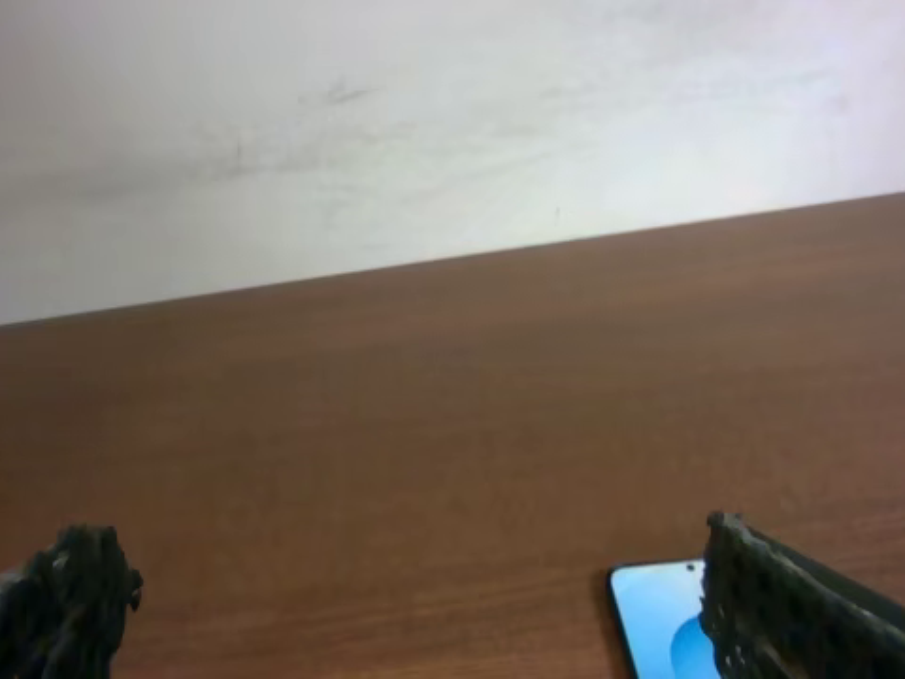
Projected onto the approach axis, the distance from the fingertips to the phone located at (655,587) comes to 5 inches.
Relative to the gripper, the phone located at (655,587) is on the right.
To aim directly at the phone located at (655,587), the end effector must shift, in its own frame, down.
